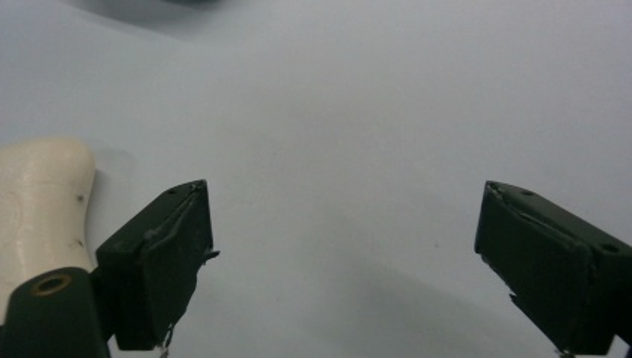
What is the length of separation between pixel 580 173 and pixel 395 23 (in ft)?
0.491

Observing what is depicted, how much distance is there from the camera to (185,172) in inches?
6.51

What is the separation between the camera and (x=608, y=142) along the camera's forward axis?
0.179 m

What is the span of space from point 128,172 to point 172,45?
0.326ft

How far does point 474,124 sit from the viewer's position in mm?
184

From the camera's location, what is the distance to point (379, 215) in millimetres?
155

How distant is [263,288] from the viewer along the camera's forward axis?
0.449 feet

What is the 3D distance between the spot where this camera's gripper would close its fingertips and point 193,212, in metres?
0.050

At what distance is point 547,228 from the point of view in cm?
6.9

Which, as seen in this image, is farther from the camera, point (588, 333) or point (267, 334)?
point (267, 334)

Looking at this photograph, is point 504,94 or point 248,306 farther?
point 504,94

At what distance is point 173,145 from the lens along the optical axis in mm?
174

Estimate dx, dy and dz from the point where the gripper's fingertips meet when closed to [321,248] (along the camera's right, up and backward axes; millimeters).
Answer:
(-6, -25, -34)

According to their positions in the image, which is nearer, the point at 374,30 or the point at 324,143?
the point at 324,143

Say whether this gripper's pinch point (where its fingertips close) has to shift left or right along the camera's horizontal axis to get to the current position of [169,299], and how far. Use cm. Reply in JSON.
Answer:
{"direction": "left", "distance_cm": 4.0}

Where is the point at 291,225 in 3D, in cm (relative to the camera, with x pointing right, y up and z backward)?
(-1.1, -2.2, -15.1)

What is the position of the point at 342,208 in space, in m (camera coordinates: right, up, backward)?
(0.013, -0.014, -0.157)

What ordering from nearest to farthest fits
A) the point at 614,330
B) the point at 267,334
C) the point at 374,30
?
the point at 614,330 → the point at 267,334 → the point at 374,30

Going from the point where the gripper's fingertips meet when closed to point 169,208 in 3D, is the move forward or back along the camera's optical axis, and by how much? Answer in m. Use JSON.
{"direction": "back", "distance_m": 0.035}

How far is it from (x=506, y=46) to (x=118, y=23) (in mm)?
269

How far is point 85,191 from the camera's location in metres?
0.141

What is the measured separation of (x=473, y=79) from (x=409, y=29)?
0.060 meters

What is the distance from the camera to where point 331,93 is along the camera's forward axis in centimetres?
19.5

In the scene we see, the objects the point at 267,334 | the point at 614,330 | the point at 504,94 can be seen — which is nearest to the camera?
the point at 614,330

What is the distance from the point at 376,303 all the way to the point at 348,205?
46mm

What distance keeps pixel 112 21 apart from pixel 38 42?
4.8 centimetres

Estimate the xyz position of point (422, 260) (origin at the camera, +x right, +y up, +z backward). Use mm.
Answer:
(48, -36, -144)
